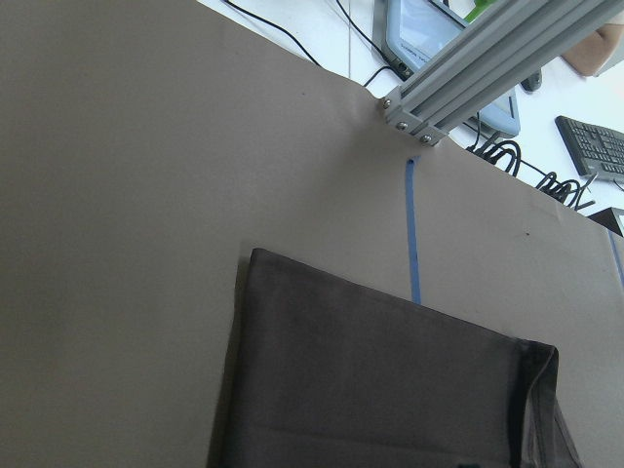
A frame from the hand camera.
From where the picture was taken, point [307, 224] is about 34.3 cm away.
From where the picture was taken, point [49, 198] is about 24.8 cm away.
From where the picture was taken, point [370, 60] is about 66.9 cm away.
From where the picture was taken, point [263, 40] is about 39.4 cm away.
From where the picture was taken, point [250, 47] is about 38.1 cm away.
